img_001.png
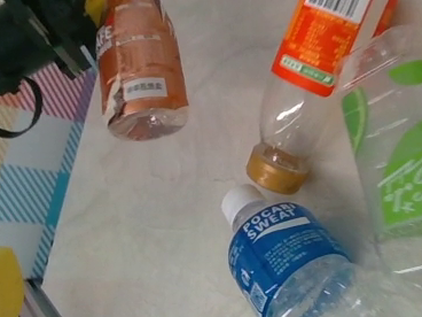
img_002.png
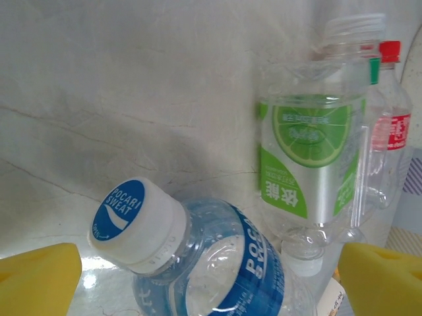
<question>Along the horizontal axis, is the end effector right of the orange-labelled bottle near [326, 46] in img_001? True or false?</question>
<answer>false</answer>
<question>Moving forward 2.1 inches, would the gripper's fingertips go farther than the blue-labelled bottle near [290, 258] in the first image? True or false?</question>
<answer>false</answer>
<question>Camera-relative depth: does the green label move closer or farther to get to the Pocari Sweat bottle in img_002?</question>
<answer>closer</answer>
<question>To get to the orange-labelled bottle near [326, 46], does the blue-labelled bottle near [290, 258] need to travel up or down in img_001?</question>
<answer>up</answer>
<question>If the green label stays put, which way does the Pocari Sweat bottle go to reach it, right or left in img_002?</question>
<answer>right</answer>
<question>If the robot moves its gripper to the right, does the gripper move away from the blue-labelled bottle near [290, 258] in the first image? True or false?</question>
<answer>false</answer>
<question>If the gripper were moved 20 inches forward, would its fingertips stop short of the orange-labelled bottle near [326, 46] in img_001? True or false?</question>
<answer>false</answer>
